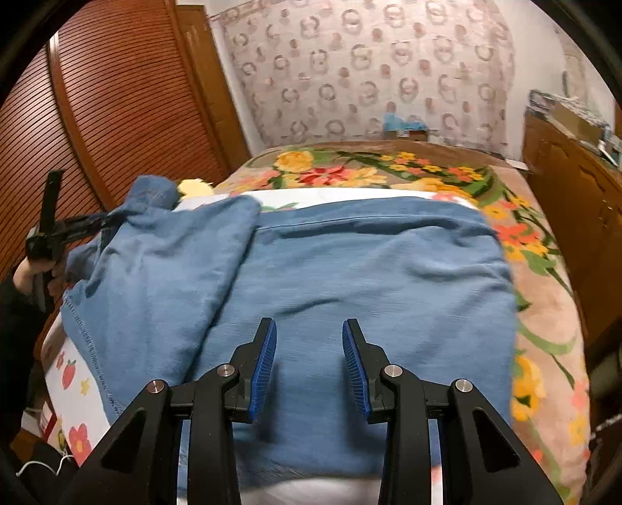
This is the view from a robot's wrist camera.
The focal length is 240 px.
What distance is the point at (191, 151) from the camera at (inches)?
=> 39.9
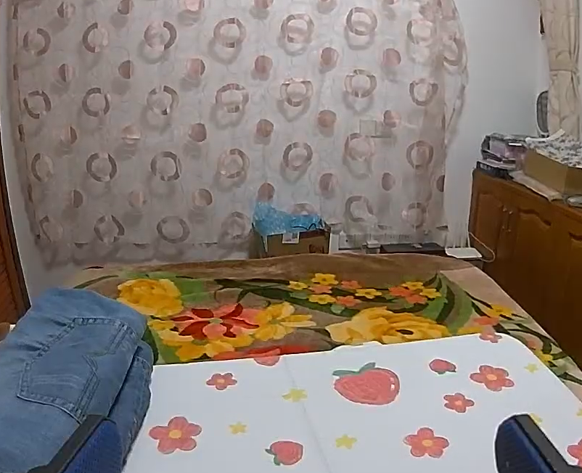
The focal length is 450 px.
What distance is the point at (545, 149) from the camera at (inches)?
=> 69.5
